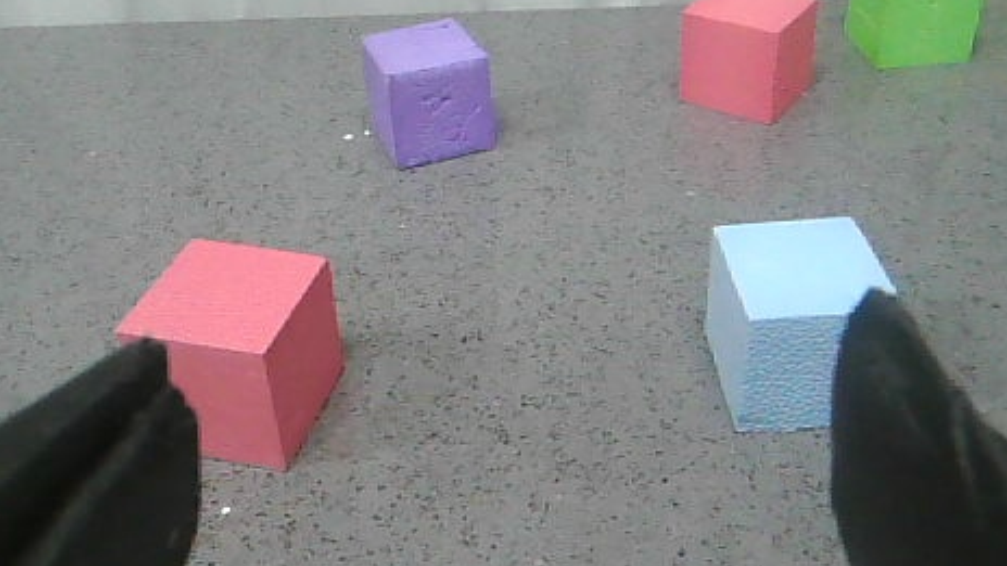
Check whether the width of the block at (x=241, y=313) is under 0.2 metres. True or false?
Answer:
true
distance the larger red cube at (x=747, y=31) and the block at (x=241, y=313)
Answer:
roughly 0.336 metres
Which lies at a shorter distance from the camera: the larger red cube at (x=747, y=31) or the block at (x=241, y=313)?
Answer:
the block
